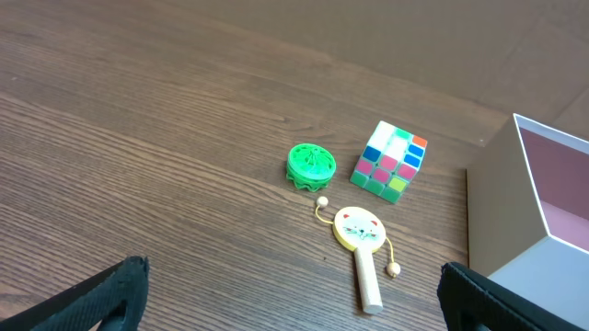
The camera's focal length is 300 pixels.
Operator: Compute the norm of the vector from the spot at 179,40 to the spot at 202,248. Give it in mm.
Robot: Approx. 385 mm
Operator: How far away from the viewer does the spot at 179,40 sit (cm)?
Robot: Approx. 48.9 cm
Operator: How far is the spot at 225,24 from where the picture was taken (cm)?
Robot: Approx. 57.6 cm
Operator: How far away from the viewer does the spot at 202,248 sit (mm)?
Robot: Approx. 243 mm
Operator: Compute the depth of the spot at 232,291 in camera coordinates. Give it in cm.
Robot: Approx. 22.4 cm
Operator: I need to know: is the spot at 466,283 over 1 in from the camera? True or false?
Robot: True
